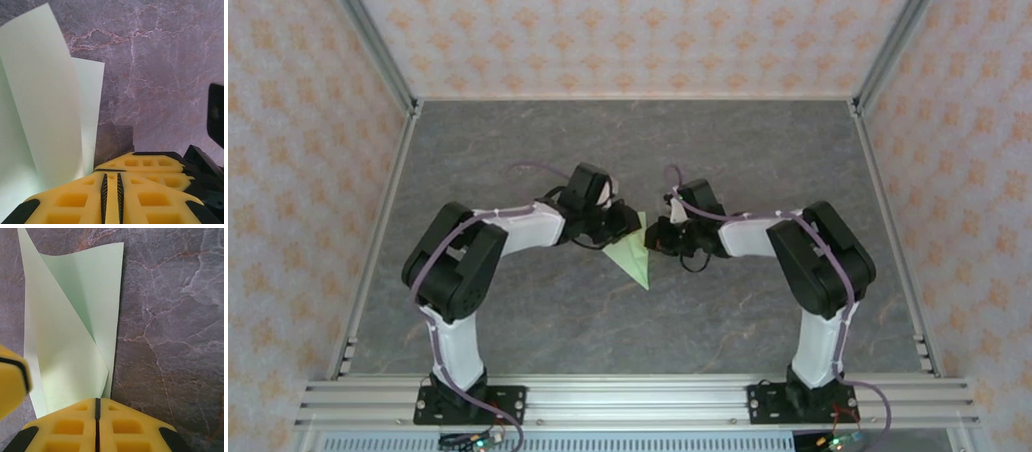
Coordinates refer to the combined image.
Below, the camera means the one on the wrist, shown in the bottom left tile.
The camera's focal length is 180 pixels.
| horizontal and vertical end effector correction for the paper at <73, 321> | 1 centimetre left; 4 centimetres up |
